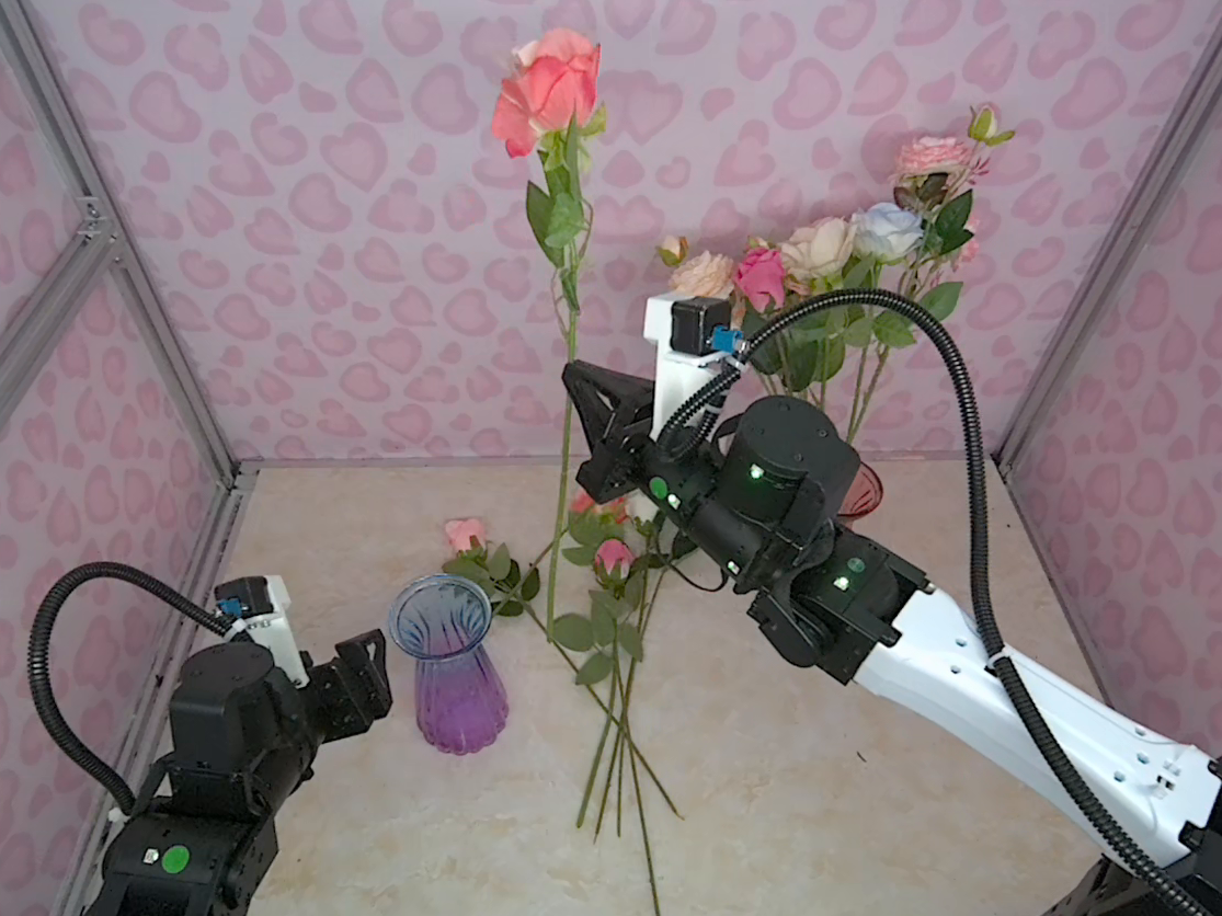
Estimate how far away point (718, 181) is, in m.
0.950
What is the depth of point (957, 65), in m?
0.859
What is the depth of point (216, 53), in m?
0.843
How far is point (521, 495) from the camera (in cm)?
120.2
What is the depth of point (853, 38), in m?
0.840
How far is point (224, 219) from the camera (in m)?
0.975
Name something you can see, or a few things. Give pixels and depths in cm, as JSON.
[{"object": "purple blue glass vase", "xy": [441, 620], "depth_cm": 85.0}, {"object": "cream white rose stem", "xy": [815, 251], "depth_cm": 79.9}]
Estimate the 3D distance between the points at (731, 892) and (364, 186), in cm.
87.7
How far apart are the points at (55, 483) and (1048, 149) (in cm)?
115.9
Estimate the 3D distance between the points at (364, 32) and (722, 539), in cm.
67.6
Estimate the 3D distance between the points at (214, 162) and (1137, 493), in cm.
115.9
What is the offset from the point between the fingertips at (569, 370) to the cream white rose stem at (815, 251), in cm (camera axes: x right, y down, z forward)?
23.9, -15.3, 18.8
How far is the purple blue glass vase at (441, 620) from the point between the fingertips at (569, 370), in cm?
34.6
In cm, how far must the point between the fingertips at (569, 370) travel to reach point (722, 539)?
18.2
